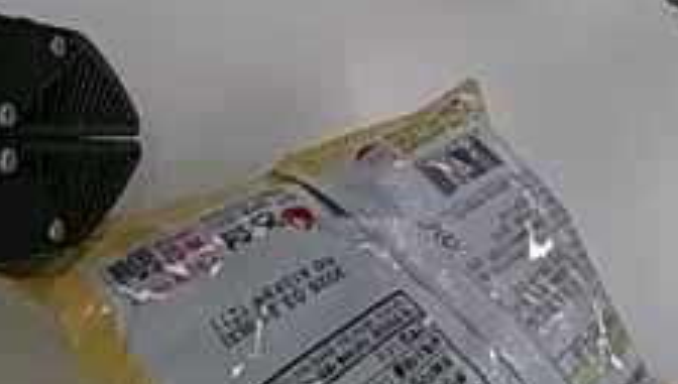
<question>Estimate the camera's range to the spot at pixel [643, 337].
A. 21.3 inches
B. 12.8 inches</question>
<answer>B</answer>
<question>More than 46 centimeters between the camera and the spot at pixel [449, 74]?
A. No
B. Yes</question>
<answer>A</answer>
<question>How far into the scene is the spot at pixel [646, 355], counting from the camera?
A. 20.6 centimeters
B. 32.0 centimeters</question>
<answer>B</answer>
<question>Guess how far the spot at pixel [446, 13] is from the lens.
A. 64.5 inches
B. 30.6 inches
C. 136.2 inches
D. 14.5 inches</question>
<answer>D</answer>
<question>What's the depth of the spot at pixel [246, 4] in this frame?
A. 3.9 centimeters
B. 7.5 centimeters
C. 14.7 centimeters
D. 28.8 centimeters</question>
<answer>D</answer>
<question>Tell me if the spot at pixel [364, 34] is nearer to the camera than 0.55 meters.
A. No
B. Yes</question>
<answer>B</answer>
